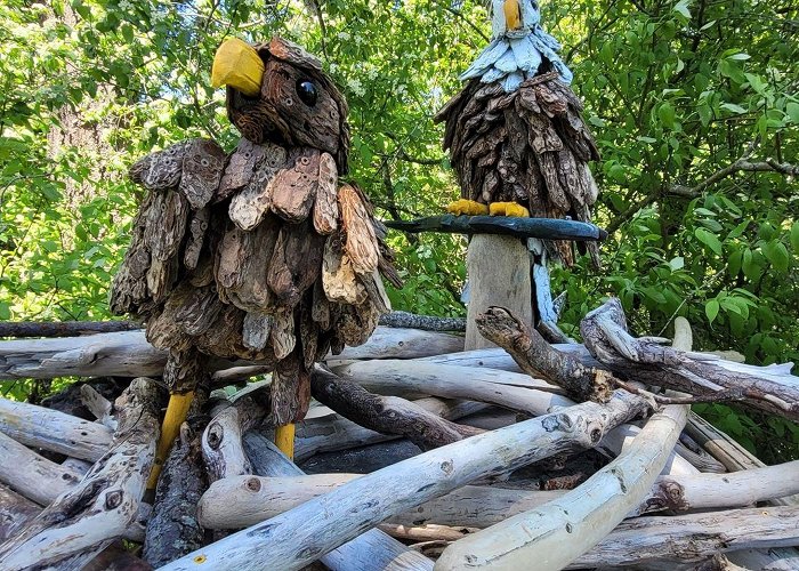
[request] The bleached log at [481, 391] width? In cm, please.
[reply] 7.4
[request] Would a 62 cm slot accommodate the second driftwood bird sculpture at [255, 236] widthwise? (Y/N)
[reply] Y
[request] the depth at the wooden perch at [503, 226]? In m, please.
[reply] 2.023
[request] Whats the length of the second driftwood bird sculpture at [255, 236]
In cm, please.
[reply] 84.6
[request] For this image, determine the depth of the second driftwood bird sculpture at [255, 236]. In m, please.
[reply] 1.483
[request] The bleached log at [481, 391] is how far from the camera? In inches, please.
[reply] 74.6
